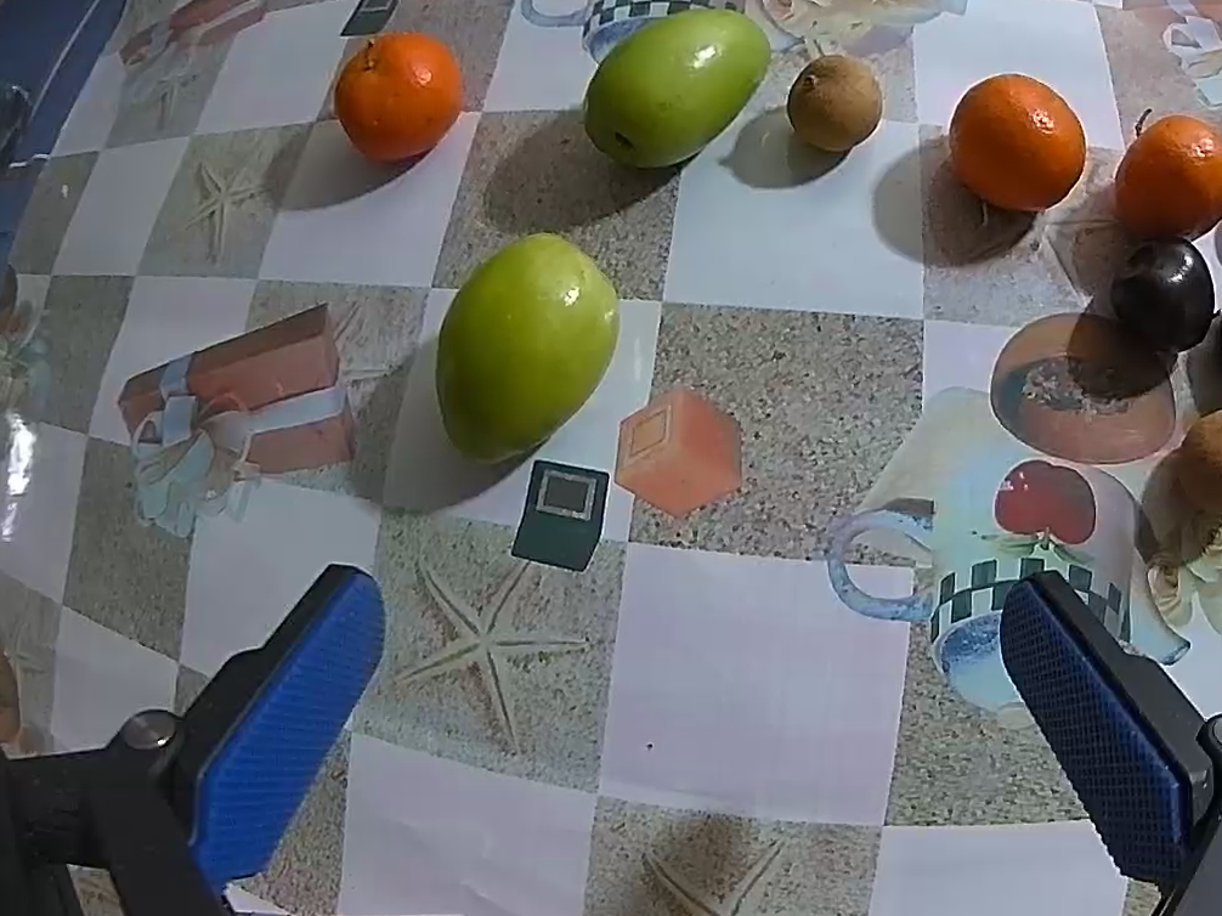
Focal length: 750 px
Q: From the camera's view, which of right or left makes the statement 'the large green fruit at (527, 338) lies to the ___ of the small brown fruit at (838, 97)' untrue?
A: Right
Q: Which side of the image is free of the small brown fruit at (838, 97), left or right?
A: Left
